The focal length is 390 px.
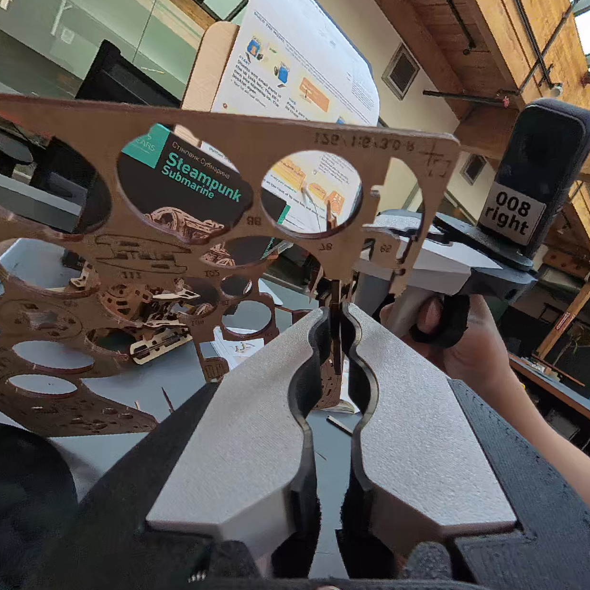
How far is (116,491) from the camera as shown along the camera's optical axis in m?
0.070

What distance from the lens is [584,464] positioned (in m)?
0.334

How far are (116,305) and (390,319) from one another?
22.1 centimetres

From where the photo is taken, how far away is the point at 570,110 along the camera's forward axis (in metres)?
0.208

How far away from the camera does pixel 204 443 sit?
78mm

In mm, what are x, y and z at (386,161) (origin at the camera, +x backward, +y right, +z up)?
(-107, 26, 35)

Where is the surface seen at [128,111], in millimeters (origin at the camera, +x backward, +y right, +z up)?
(-106, -39, 43)

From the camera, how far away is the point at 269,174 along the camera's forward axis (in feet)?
2.117

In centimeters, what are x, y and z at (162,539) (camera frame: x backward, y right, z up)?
(-6.1, -2.1, -4.0)

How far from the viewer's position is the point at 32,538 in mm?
146

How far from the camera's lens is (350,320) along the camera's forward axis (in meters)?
0.119

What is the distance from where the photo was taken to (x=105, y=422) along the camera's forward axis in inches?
7.87

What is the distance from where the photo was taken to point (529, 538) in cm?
5.3
